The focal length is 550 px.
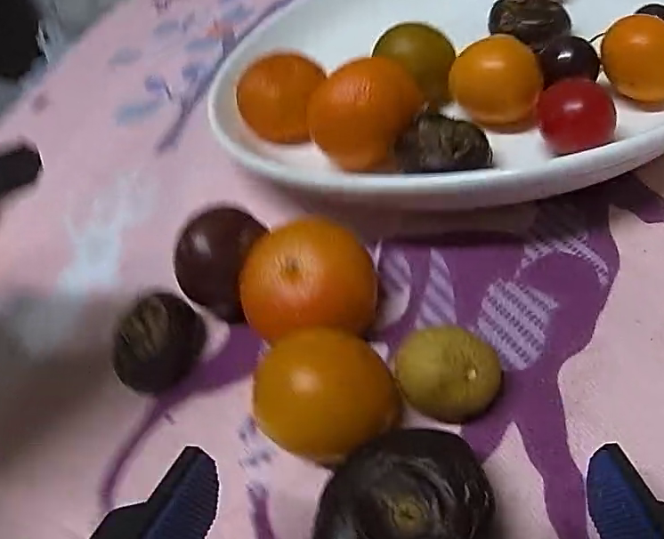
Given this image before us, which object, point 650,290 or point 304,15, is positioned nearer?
point 650,290

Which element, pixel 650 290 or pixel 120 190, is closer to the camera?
pixel 650 290

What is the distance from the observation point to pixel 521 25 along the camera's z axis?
0.235 m

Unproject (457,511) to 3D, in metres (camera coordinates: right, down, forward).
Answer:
(0.027, 0.054, 0.110)

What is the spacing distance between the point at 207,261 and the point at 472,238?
0.091 metres

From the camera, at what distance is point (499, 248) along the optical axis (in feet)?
0.580

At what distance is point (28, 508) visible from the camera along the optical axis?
17.7cm

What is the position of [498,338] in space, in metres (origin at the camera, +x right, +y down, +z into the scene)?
(0.049, 0.020, 0.157)

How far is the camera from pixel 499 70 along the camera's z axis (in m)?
0.193

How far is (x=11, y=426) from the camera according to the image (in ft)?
0.690

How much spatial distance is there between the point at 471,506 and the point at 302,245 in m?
0.089

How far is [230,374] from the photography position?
187 millimetres

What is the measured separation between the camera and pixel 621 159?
0.146m

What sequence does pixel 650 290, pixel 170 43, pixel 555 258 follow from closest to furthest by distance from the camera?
pixel 650 290 < pixel 555 258 < pixel 170 43

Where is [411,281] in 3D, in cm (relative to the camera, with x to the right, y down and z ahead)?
(2.7, 0.4, 18.3)

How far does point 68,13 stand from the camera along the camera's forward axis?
1287 millimetres

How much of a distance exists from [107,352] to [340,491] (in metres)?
0.140

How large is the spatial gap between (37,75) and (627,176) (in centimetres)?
140.1

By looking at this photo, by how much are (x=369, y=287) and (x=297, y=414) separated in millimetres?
50

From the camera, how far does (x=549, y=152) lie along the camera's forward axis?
0.637 feet

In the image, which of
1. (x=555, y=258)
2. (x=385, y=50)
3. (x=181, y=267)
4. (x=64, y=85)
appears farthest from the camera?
(x=64, y=85)

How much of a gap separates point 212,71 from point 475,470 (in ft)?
1.113

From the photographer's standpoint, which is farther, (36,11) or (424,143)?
(36,11)
